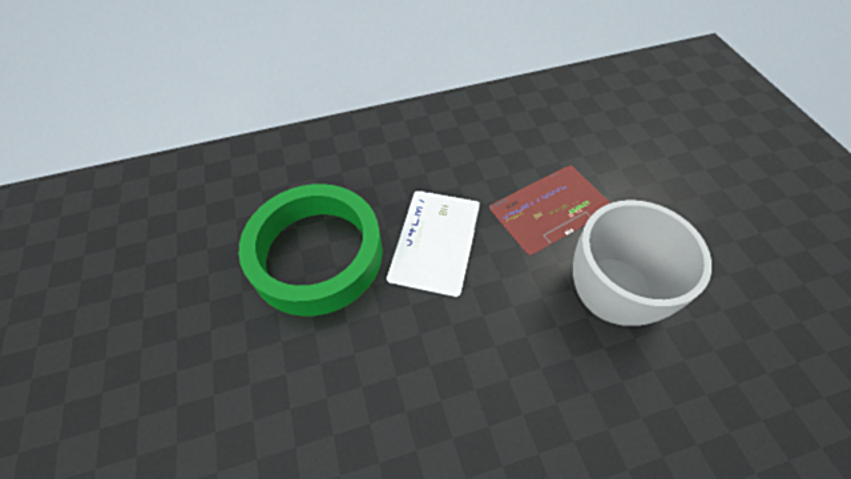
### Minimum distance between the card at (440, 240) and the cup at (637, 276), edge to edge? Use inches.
2.9 inches

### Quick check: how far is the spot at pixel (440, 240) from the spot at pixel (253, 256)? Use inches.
5.3 inches

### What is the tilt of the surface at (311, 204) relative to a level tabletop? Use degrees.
90 deg

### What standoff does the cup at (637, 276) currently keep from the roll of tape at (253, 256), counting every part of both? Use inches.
5.2 inches

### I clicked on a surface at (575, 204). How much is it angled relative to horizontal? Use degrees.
0 deg

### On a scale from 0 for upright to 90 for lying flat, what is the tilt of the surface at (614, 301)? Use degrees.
1 deg

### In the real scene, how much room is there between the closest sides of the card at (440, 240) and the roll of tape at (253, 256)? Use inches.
0.3 inches

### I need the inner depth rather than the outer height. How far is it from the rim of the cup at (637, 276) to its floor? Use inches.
2.1 inches

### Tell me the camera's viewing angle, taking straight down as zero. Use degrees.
33 deg

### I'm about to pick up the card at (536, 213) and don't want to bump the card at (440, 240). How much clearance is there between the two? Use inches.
0.3 inches

